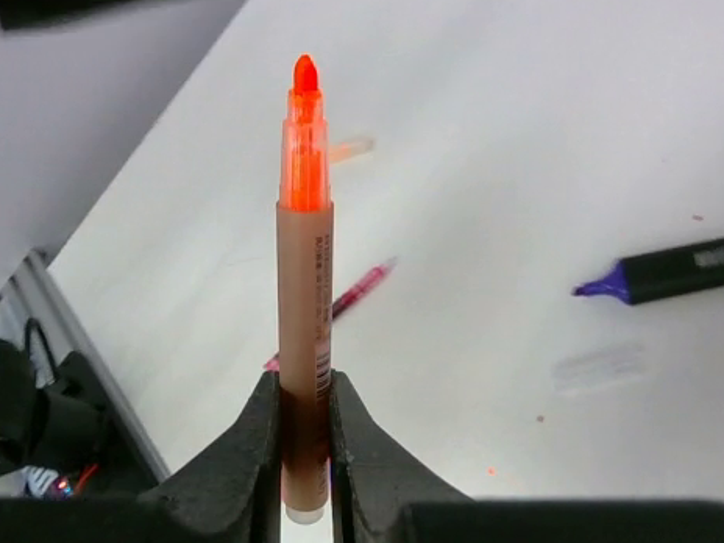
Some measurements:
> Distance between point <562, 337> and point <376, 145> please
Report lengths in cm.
Roughly 21.9 cm.
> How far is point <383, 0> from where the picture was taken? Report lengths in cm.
Roughly 56.1 cm.
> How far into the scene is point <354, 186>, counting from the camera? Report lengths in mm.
Roughly 483 mm.
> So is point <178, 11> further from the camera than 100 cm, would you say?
Nope.
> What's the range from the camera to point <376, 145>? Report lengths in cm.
Roughly 48.9 cm.
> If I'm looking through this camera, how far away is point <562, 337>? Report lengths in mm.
Roughly 351 mm.
